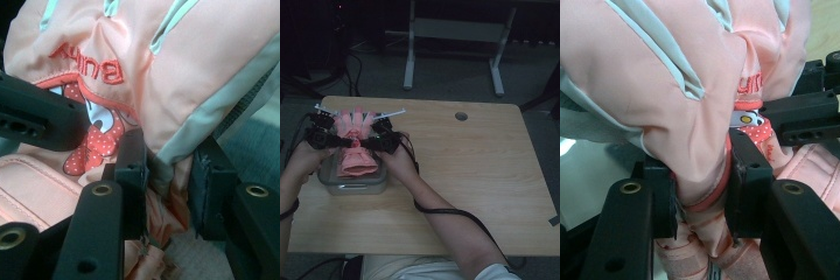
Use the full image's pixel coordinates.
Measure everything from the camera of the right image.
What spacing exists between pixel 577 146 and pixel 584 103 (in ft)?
0.472

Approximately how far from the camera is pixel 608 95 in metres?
0.075

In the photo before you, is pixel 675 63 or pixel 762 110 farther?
pixel 762 110

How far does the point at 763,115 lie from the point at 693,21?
42 mm

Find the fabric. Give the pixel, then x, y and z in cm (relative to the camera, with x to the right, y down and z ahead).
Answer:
[700,187], at (0.0, 1.6, 8.9)

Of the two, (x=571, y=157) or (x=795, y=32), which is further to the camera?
(x=571, y=157)

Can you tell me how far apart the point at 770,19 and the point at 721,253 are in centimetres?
8.9

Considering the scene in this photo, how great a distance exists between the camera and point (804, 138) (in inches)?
3.88

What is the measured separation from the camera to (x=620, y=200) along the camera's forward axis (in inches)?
2.64

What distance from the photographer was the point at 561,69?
0.070m

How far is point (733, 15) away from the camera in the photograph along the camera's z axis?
0.301 feet

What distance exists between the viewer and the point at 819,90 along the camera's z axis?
0.133 m

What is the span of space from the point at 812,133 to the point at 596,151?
0.170 meters

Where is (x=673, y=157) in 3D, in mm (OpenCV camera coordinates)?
(-9, 6, 84)

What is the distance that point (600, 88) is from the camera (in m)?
0.074

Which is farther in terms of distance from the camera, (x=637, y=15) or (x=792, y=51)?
(x=792, y=51)

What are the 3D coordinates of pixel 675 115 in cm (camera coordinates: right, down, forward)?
(-0.8, -0.8, 8.1)

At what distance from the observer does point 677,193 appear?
0.297ft
